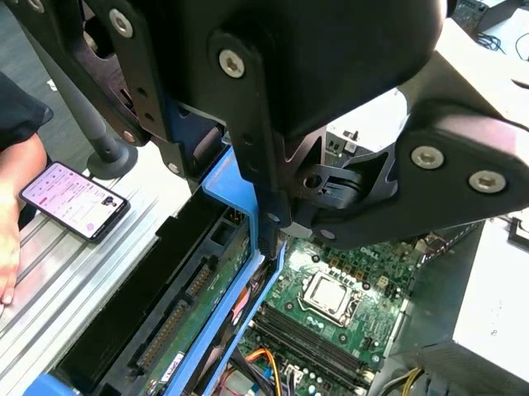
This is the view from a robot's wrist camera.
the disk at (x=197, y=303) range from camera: 12 cm.
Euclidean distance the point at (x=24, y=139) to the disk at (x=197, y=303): 65 cm.
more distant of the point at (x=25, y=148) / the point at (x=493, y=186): The point at (x=25, y=148).
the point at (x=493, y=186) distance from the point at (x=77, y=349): 13 cm.
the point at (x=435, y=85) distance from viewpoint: 7 cm.
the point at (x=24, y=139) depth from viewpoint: 60 cm.
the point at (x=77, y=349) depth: 11 cm.
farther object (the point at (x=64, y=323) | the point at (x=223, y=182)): The point at (x=64, y=323).
